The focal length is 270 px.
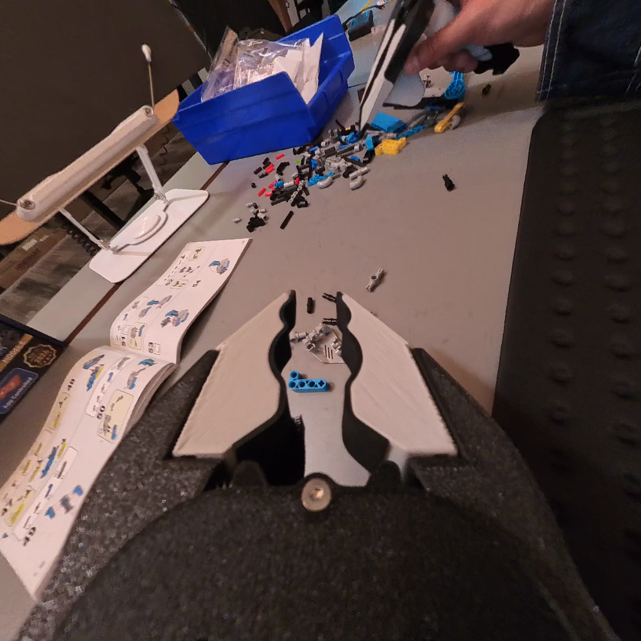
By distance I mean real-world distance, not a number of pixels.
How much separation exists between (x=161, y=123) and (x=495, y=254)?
0.468m

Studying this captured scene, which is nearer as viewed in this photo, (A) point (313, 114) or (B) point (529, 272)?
(B) point (529, 272)

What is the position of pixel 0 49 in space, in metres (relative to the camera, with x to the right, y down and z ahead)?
(-0.350, -0.296, 0.294)

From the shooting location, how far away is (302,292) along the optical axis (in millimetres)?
271

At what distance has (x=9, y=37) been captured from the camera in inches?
11.70

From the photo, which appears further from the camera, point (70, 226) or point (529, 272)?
point (70, 226)

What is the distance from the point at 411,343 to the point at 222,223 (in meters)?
0.347

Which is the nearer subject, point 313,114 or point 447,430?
point 447,430

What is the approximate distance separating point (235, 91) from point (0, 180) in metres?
0.320

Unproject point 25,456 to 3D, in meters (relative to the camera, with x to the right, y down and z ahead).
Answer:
(-0.302, 0.139, 0.275)

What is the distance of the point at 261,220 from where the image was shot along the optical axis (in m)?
0.363

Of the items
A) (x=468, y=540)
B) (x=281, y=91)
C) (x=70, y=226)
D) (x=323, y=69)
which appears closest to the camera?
(x=468, y=540)

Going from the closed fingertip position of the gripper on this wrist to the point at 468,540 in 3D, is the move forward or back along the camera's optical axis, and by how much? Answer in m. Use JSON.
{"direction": "back", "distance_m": 0.107}

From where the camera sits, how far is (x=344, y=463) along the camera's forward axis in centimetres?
17.3

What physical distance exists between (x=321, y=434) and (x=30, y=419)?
0.361 metres

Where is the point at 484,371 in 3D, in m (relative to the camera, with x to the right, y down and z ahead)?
(0.105, 0.033, 0.173)

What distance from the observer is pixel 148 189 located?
7.357 feet

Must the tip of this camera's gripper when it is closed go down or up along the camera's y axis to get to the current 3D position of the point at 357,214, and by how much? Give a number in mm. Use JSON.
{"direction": "up", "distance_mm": 107}

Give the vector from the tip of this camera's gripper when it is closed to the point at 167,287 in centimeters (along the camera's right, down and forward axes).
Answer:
(-20.0, -2.9, 20.0)

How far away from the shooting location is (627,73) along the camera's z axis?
221 millimetres

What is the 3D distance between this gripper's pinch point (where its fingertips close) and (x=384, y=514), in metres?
0.116

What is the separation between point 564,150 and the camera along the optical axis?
0.737ft

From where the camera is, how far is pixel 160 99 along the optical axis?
381 mm

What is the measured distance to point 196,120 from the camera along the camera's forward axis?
1.594 ft

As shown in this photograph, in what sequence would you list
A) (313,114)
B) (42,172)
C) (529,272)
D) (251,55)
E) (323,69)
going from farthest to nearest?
(323,69)
(251,55)
(313,114)
(42,172)
(529,272)

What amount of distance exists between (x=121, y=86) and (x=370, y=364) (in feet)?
1.652

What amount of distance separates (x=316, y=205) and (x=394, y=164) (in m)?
0.108
